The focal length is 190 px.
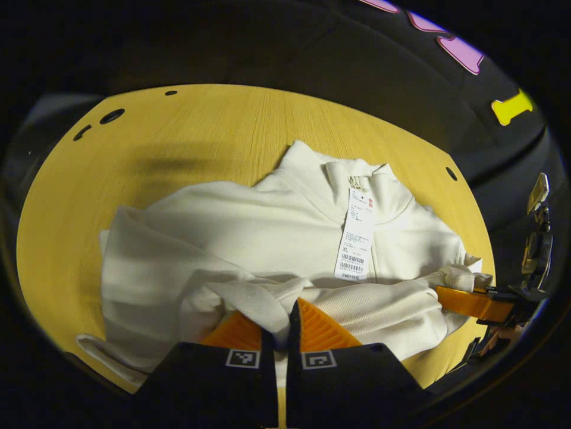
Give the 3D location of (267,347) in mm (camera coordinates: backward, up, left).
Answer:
(-71, -73, 8)

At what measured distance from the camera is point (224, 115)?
285 millimetres

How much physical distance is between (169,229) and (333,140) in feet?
1.005

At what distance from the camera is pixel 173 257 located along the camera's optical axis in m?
0.134

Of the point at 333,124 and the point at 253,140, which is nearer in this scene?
the point at 253,140

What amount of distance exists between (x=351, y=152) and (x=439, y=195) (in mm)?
263

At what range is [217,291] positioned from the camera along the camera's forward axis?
4.41 inches

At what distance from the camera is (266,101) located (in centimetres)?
33.1

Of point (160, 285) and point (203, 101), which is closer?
point (160, 285)

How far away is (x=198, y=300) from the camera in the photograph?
0.385ft

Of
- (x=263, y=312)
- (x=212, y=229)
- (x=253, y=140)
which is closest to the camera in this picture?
(x=263, y=312)

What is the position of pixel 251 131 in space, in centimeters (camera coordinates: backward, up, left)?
(-27.7, 15.2, 5.4)

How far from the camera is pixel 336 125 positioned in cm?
34.5

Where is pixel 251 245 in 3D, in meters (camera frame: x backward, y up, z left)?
(-0.164, -0.031, 0.030)

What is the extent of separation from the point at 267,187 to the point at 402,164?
31.5 centimetres

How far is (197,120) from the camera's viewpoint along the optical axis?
0.875ft

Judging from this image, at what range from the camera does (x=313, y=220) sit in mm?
200

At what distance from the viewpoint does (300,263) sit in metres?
0.172

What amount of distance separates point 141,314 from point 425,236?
0.361 metres

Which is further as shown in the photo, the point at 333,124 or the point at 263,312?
the point at 333,124

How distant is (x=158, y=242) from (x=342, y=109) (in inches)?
18.83

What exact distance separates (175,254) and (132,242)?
0.049 m

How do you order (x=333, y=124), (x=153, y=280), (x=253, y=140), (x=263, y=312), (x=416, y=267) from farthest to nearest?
(x=333, y=124)
(x=253, y=140)
(x=416, y=267)
(x=153, y=280)
(x=263, y=312)
